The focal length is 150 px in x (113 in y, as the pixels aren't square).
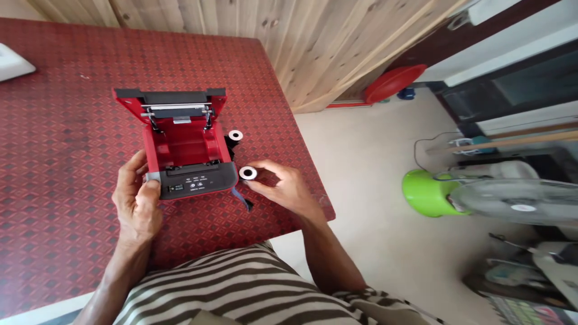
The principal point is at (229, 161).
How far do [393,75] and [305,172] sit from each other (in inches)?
74.14

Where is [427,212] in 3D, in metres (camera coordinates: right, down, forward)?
(1.931, 0.660, 1.414)

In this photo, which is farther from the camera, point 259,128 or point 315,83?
point 315,83

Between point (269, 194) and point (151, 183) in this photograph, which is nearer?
point (151, 183)

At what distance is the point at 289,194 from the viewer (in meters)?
0.230

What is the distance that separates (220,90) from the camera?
0.571 ft

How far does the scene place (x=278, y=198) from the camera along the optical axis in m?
0.234

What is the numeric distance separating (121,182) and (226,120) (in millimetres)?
266

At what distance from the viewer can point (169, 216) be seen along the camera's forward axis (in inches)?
10.71

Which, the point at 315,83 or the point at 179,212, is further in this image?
the point at 315,83

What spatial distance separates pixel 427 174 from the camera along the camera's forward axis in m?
1.507

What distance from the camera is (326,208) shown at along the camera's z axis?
0.347 m

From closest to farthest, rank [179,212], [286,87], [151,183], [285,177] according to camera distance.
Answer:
[151,183] < [285,177] < [179,212] < [286,87]

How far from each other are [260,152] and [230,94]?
21.7 cm

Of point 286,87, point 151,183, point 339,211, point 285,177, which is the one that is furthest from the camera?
point 339,211

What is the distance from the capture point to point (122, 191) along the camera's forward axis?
18.7 centimetres

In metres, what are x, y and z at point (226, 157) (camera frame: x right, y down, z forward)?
(-0.006, -0.009, 0.233)

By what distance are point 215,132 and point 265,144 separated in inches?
6.15

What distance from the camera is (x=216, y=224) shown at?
284mm

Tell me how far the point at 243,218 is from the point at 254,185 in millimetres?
114

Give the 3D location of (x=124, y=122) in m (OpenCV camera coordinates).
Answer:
(-0.218, -0.105, 0.300)

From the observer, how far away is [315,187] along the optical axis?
35.4 centimetres

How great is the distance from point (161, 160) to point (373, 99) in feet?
7.261
